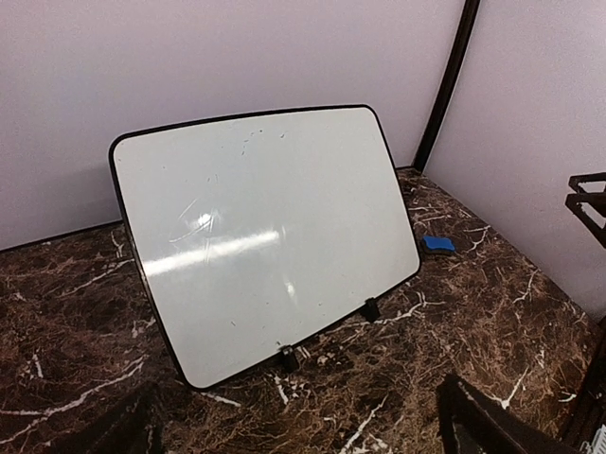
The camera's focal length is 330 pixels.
> Does the blue eraser at pixel (434, 243) appear to the left or to the right of the whiteboard at pixel (268, 224) in the frame?
1) right
2) left
1
> From what you can see, is the whiteboard at pixel (268, 224) narrow enough to fit between fingers opened to 400 mm?
1) No
2) Yes
2
> to bring the blue eraser at pixel (434, 243) to the whiteboard at pixel (268, 224), closer to camera or farther from camera?
1) farther
2) closer
2
